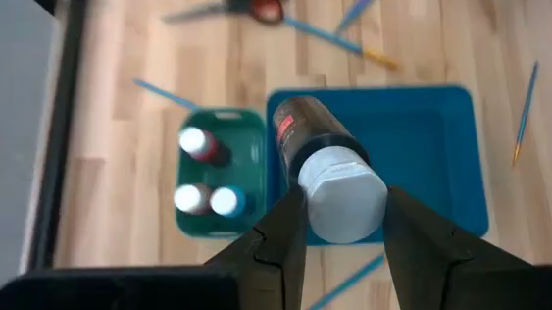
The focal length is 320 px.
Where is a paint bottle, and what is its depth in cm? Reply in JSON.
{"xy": [199, 143], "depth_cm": 33.8}
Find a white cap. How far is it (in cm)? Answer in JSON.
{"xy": [345, 188], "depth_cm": 9.7}
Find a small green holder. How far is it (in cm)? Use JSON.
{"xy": [236, 126], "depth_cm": 43.4}
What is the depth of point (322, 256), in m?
0.414
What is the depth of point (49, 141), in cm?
42.4
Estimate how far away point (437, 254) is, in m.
0.065
